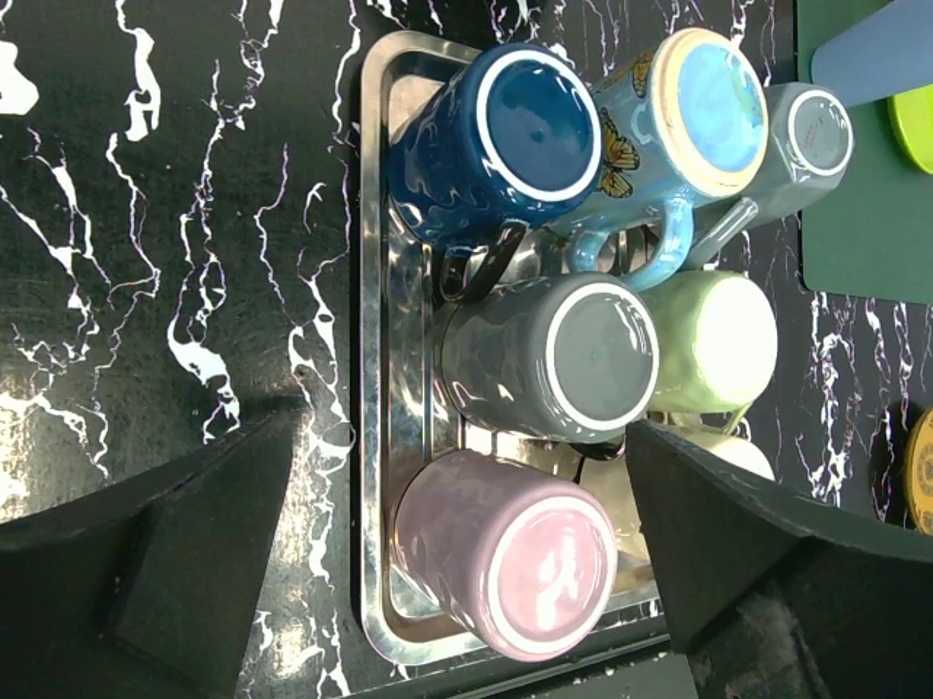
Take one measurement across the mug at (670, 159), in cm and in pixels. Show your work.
True size ≈ 7.6 cm
Edge pixels: (604, 138), (747, 185)
Size in the image = √((747 − 604)² + (185 − 138)²) = 151 px
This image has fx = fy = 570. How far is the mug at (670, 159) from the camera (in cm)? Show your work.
Depth = focal length × true size ÷ size in the image = 570 × 7.6 ÷ 151 = 28.7 cm
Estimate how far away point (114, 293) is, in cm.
25.1
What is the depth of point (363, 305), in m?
0.298
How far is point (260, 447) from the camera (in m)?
0.123
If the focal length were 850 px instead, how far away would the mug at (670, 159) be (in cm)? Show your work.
Depth = focal length × true size ÷ size in the image = 850 × 7.6 ÷ 151 = 42.8 cm
